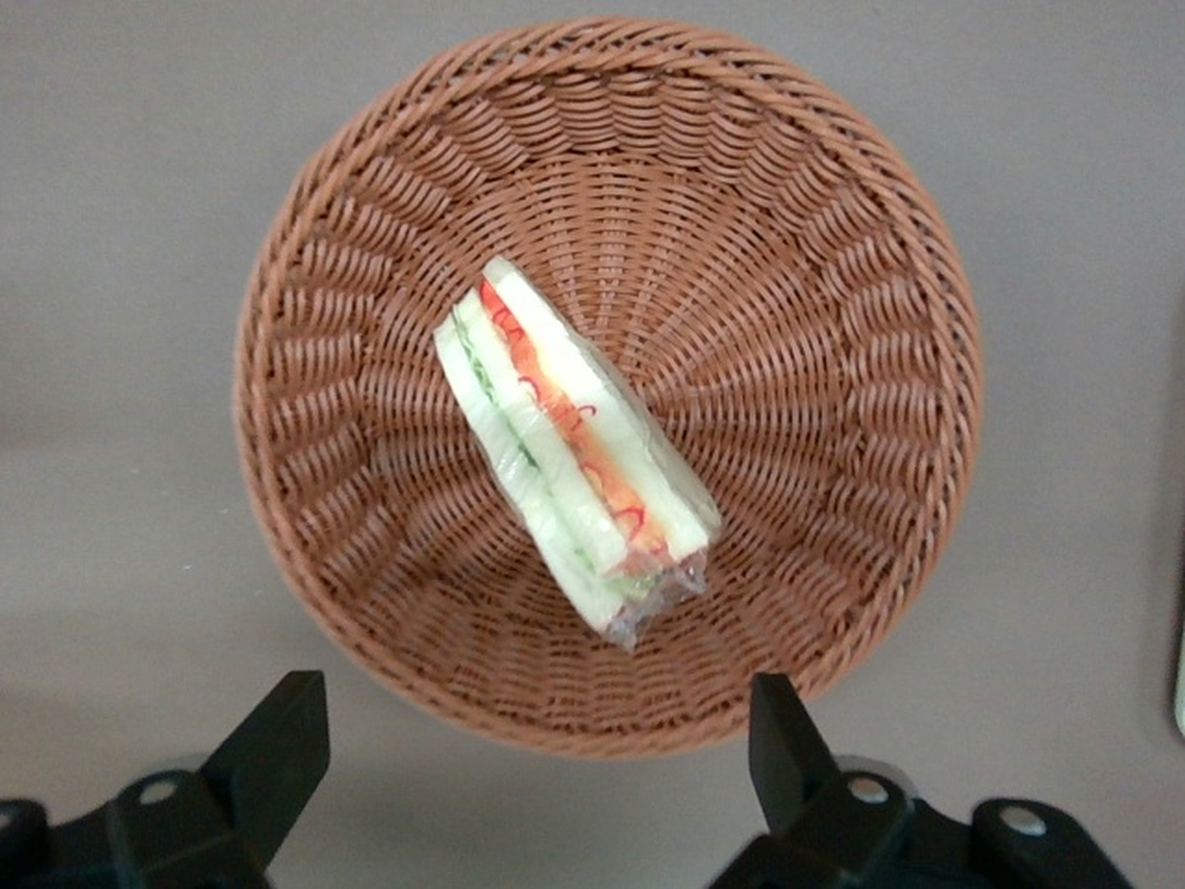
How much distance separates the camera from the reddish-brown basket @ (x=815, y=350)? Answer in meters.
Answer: Roughly 0.316 meters
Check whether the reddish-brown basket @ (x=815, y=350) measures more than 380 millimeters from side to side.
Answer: No
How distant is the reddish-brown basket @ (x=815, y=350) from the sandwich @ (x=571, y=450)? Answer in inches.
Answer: Roughly 5.3 inches
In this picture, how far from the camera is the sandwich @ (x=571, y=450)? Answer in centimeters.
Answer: Roughly 24.2 centimeters
